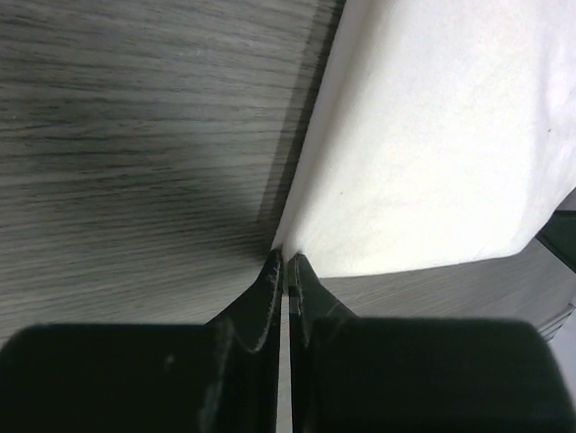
Q1. Could you work out the distance between the surface at (245, 22) and the surface at (225, 303) (inches)? Just the number.
A1. 4.0

Q2. Depth ordering question: the surface at (225, 303) in front of the surface at (245, 22) relative to the camera?
A2. no

Q3. Let me know the depth of the surface at (235, 50). (Unit: inches) Just the number.
A3. 4.1

Q4. Depth order question: does the surface at (214, 241) come after the surface at (490, 194) going away from the camera?
A4. no

Q5. distance camera the surface at (8, 32)
(Unit: inches) Just the number.
A5. 3.0

